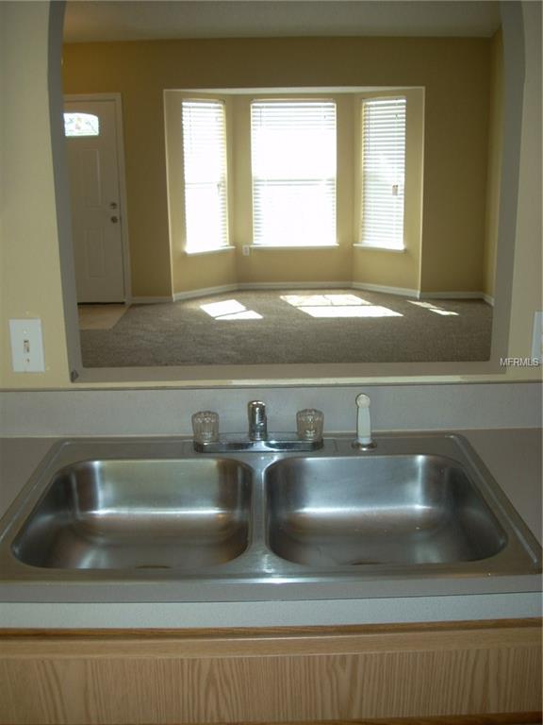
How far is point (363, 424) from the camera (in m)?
1.485
